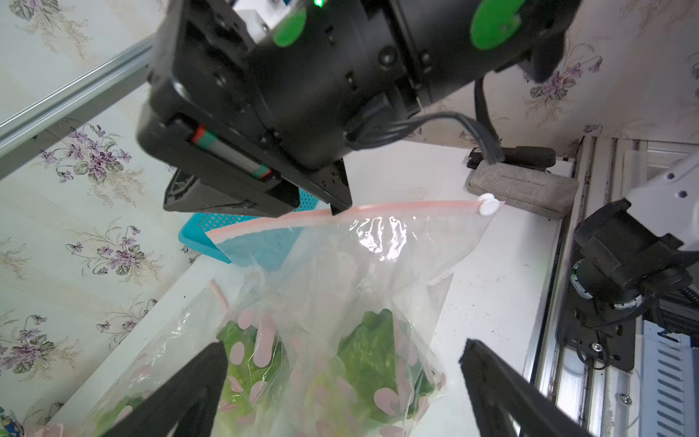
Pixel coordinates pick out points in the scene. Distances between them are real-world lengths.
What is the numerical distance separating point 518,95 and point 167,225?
868mm

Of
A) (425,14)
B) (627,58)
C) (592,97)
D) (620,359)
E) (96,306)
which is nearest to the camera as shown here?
(425,14)

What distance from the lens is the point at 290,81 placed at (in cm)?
8.5

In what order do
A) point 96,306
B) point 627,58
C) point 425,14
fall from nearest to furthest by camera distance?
point 425,14 < point 627,58 < point 96,306

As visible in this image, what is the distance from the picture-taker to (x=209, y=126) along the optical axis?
2.99 inches

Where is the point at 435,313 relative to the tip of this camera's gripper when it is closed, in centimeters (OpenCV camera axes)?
(14.7, 9.9, 30.1)

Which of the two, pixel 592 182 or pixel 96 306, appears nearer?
pixel 592 182

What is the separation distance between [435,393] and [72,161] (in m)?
0.732

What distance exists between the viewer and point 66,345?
0.505m

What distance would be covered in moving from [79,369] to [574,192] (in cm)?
103.0

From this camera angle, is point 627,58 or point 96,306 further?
point 96,306

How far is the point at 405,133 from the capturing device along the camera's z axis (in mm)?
93

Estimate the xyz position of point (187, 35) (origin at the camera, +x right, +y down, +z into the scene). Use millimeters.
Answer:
(-49, -53, 76)

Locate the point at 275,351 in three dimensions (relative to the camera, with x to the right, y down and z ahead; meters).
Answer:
(-0.100, 0.184, 0.353)

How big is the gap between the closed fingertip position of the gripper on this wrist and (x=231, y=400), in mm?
317

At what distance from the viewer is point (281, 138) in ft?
0.313

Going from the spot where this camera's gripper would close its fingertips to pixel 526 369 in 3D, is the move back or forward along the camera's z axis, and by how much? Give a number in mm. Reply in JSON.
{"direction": "forward", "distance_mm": 232}

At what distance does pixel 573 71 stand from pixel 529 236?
30.8 cm

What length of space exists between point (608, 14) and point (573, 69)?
8.0 cm

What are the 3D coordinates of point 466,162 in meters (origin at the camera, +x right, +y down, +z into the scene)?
(0.282, -0.115, 0.569)

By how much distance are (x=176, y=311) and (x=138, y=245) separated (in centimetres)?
17.0

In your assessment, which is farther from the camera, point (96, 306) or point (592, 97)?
point (96, 306)

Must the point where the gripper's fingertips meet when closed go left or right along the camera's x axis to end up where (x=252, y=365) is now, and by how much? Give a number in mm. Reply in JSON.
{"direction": "left", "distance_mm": 127}

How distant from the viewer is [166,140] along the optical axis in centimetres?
7.3

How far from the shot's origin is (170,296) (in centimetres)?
60.0

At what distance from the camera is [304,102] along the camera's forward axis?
0.287 ft

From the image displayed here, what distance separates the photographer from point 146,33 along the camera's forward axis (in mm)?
502
